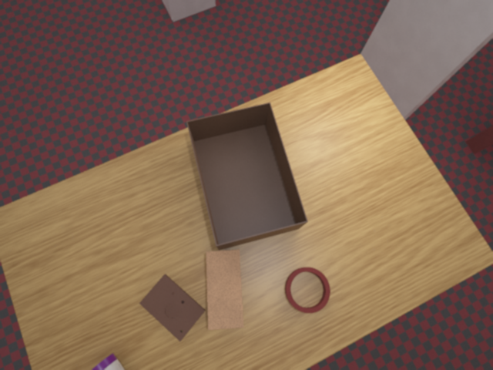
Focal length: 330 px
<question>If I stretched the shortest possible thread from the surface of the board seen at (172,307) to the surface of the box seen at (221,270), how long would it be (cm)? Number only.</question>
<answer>1</answer>
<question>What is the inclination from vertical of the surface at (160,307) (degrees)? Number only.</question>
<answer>89</answer>
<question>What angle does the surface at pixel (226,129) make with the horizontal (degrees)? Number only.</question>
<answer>89</answer>
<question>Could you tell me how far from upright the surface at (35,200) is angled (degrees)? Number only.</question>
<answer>90</answer>
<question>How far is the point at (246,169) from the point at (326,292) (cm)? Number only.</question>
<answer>34</answer>
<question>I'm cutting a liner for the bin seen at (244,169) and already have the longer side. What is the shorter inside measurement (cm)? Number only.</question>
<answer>19</answer>
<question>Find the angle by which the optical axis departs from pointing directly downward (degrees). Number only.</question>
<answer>16</answer>
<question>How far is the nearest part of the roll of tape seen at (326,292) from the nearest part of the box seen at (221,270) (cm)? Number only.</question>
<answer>10</answer>
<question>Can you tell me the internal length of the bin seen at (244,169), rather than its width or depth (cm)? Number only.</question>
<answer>27</answer>
